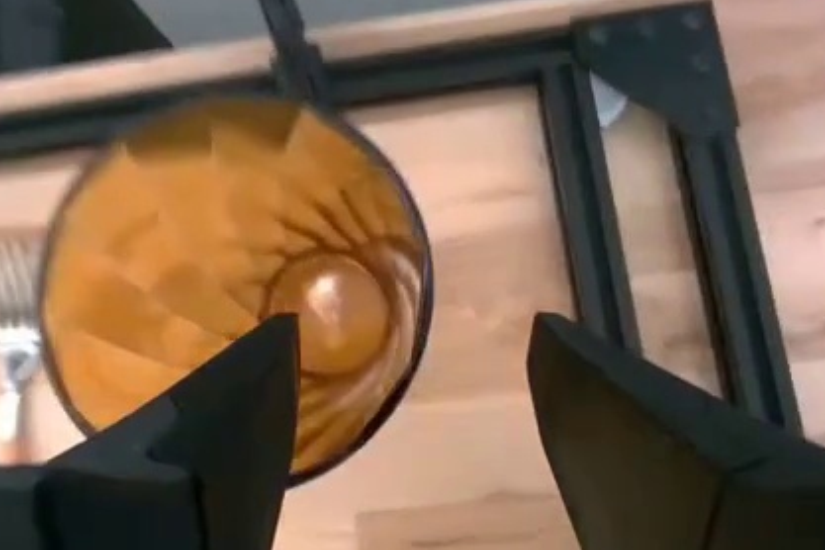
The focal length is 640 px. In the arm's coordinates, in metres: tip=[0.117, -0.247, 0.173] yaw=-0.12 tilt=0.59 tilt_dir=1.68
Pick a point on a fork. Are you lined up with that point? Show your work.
Fork: at (6, 252)
Going straight down, the gripper lands at: (439, 362)
Gap right in the image ≈ -0.214 m
Gap up in the image ≈ 0.053 m
Image right, in the arm's axes = (cos(yaw), sin(yaw)) = (cos(-0.12), sin(-0.12)) = (0.993, -0.120)
Image up, in the arm's axes = (-sin(yaw), cos(yaw)) = (0.120, 0.993)
Move = gap right · image right + gap up · image up = -0.214 · (0.993, -0.120) + 0.053 · (0.120, 0.993) = (-0.206, 0.078) m
Target = tip + move = (0.117, -0.247) + (-0.206, 0.078) = (-0.089, -0.169) m
Distance to move = √((-0.206)² + 0.078²) = 0.220 m
Lined up (within 0.02 m)? 0.220 ≥ 0.02, so no
